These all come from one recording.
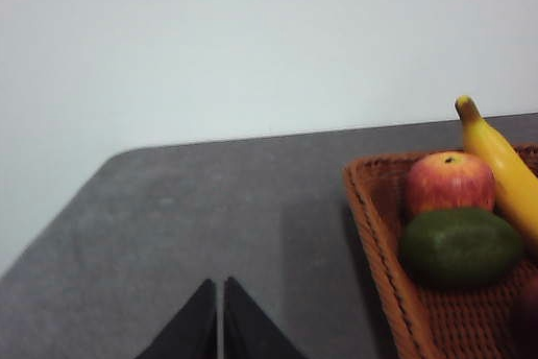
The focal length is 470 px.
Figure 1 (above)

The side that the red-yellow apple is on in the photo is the right.
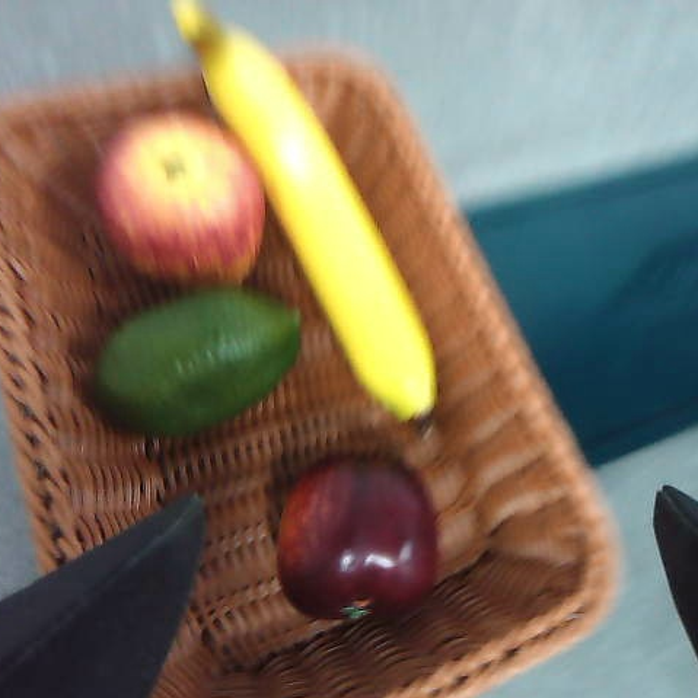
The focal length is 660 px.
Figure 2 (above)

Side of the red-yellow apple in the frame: left.
